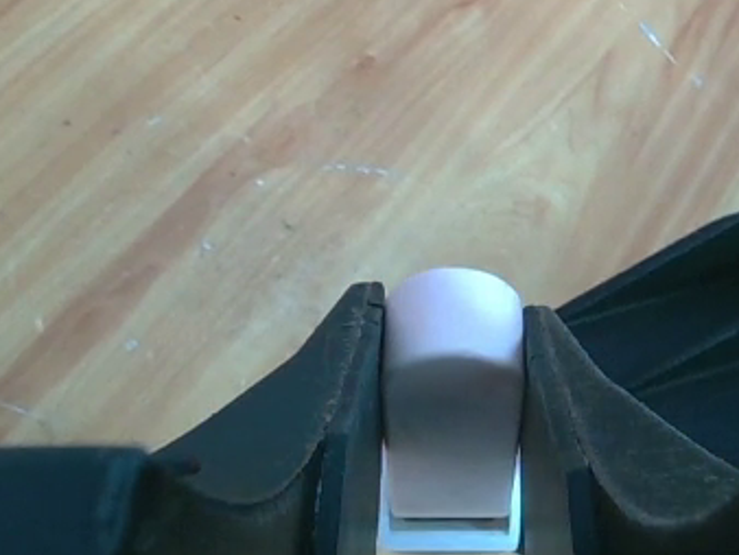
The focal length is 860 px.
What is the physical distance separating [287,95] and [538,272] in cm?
11.9

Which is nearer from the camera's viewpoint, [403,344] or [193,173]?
[403,344]

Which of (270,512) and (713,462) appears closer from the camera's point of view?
(270,512)

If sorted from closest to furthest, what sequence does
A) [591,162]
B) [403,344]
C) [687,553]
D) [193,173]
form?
[687,553] → [403,344] → [193,173] → [591,162]

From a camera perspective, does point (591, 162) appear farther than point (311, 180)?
Yes

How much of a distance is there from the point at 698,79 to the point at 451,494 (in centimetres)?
30.4

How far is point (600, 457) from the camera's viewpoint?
8.1 centimetres

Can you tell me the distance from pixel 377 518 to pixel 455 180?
0.736ft

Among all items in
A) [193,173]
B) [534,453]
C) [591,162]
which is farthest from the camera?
[591,162]

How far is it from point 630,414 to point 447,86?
0.851 ft

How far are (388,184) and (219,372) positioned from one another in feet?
0.300

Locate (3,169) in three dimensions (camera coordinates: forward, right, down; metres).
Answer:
(0.275, -0.113, -0.034)

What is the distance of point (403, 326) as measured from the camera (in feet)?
0.414

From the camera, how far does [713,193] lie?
1.230 feet

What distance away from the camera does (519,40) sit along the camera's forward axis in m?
0.352

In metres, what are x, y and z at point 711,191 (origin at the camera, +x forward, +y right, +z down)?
(0.375, 0.156, -0.039)

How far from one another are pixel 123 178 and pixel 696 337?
195mm

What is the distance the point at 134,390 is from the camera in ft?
0.913

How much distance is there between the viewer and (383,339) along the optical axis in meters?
0.127

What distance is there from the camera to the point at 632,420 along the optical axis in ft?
0.298

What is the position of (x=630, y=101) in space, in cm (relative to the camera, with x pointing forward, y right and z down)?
(36.7, 11.6, -7.8)

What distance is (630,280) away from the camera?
17.2cm

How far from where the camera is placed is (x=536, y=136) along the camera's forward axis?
346 millimetres
